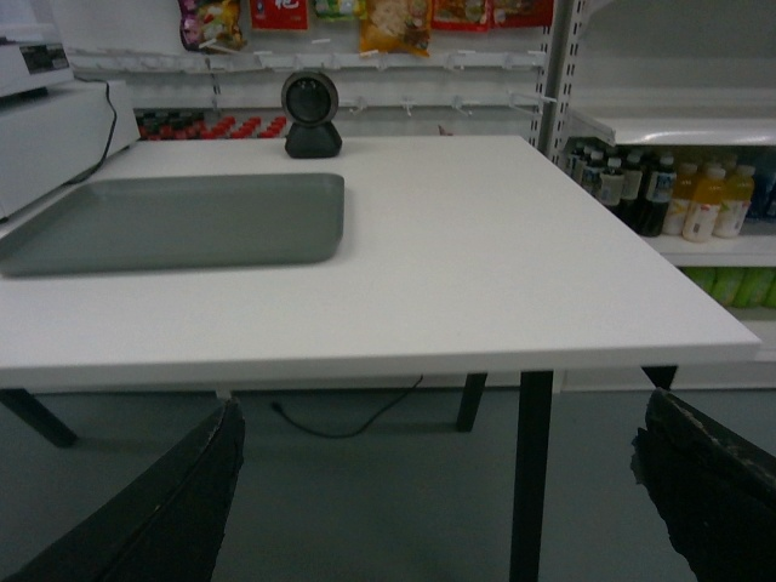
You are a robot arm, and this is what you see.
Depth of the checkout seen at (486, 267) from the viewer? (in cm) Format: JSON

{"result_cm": 47.7}

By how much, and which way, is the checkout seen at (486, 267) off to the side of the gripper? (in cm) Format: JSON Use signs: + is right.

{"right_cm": 7.3}

